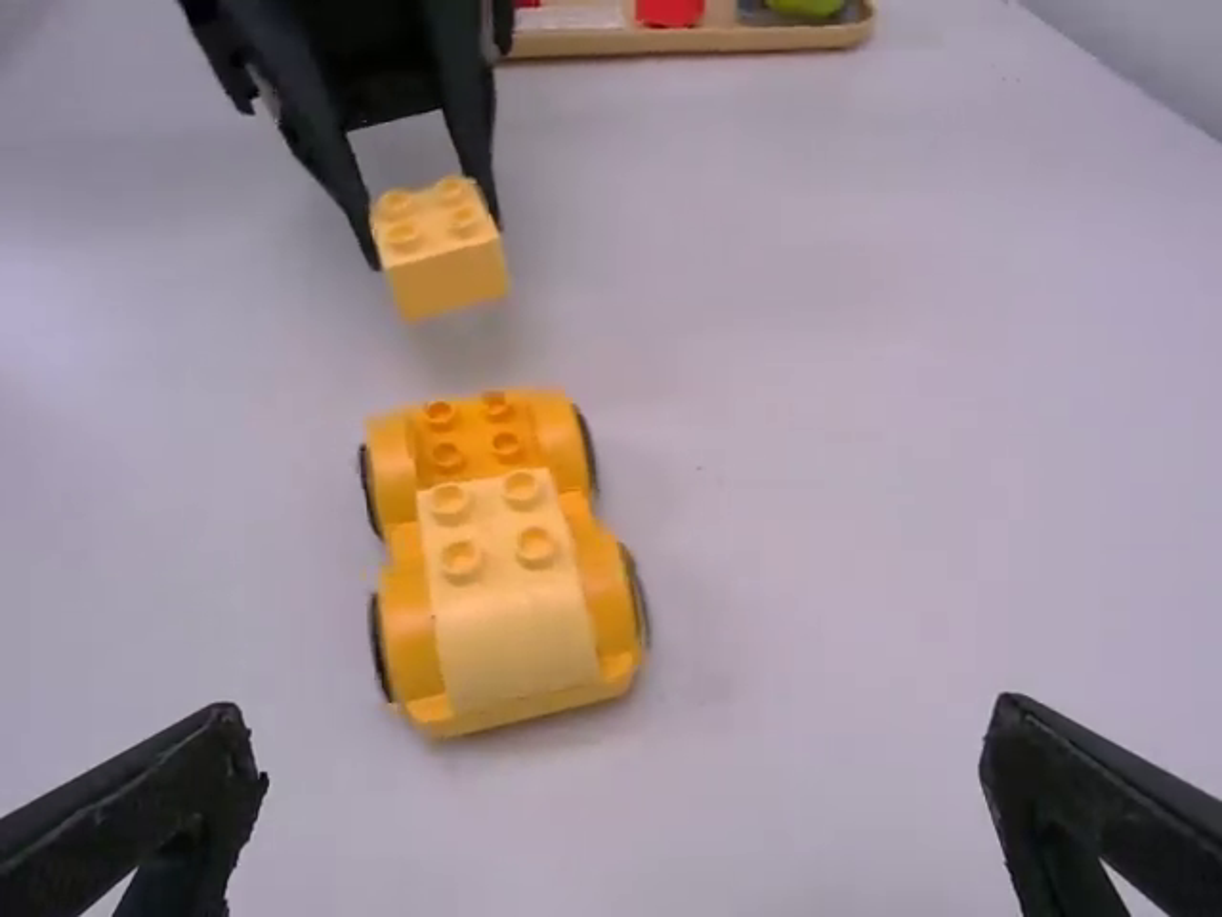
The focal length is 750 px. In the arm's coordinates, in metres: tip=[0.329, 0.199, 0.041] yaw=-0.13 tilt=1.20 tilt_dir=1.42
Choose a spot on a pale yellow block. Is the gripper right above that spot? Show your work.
Pale yellow block: at (510, 616)
Going straight down, the gripper lands at: (602, 898)
Gap right in the picture ≈ -0.021 m
Gap up in the picture ≈ 0.043 m
Picture right, in the arm's axes = (cos(yaw), sin(yaw)) = (cos(-0.13), sin(-0.13)) = (0.992, -0.130)
Picture up, in the arm's axes = (-sin(yaw), cos(yaw)) = (0.130, 0.992)
Move = gap right × picture right + gap up × picture up = -0.021 × (0.992, -0.130) + 0.043 × (0.130, 0.992) = (-0.015, 0.045) m
Target = tip + move = (0.329, 0.199) + (-0.015, 0.045) = (0.314, 0.244) m
Length of the move = √((-0.015)² + 0.045²) = 0.047 m
Lined up (within 0.02 m)? 0.047 ≥ 0.02, so no
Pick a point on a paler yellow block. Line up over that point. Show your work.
Paler yellow block: at (434, 234)
Going straight down, the gripper lands at: (602, 898)
Gap right in the picture ≈ -0.048 m
Gap up in the picture ≈ 0.145 m
Picture right, in the arm's axes = (cos(yaw), sin(yaw)) = (cos(-0.13), sin(-0.13)) = (0.992, -0.130)
Picture up, in the arm's axes = (-sin(yaw), cos(yaw)) = (0.130, 0.992)
Move = gap right × picture right + gap up × picture up = -0.048 × (0.992, -0.130) + 0.145 × (0.130, 0.992) = (-0.029, 0.150) m
Target = tip + move = (0.329, 0.199) + (-0.029, 0.150) = (0.300, 0.349) m
Length of the move = √((-0.029)² + 0.150²) = 0.153 m
Lined up already (within 0.02 m)? 0.153 ≥ 0.02, so no
